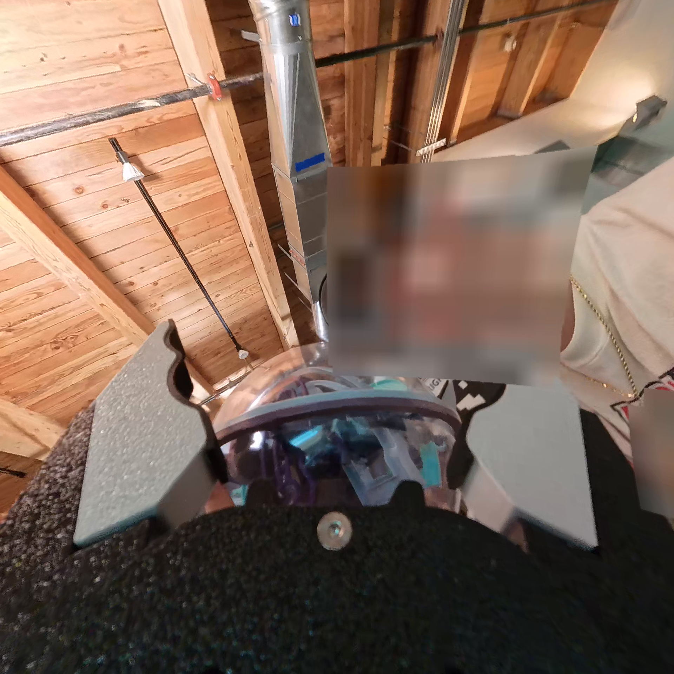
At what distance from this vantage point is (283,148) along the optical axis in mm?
1631

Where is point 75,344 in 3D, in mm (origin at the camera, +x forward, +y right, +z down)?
(2418, -2238, 68)

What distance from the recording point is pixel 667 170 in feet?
0.787

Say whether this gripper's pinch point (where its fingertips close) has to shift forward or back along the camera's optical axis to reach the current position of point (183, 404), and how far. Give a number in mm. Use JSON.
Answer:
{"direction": "back", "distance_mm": 73}

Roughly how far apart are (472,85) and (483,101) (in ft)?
1.177

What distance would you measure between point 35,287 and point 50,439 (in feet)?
4.891

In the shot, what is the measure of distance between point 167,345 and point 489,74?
4.680 meters

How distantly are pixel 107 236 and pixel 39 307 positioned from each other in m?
0.734

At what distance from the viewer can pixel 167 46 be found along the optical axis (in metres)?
1.621

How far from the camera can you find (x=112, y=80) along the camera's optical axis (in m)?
1.585

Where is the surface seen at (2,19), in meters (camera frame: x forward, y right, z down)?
(1.276, -1.510, -1.434)

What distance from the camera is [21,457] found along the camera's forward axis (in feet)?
9.351

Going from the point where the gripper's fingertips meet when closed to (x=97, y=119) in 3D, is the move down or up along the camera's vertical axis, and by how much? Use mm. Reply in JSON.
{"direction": "up", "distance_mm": 971}

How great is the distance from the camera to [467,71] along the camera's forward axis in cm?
267.2

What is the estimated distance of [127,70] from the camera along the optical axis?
159.6 centimetres

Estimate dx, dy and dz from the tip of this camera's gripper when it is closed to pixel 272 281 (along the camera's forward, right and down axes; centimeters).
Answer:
(262.6, -63.7, -53.6)

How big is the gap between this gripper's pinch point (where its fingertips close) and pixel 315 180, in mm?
1956

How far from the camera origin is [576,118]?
342.4 cm

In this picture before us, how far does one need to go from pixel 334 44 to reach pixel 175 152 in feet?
4.710

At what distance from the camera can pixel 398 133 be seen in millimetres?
3013

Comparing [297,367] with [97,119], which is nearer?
[297,367]

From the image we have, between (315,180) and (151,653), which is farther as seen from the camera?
(315,180)

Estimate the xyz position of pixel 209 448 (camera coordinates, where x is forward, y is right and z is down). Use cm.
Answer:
(6.8, -3.1, 2.7)

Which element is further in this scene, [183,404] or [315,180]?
[315,180]

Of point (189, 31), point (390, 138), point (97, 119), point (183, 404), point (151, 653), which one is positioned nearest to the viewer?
point (151, 653)

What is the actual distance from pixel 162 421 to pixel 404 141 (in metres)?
3.708

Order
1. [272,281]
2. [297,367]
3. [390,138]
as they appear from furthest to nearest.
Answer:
[390,138] > [272,281] > [297,367]
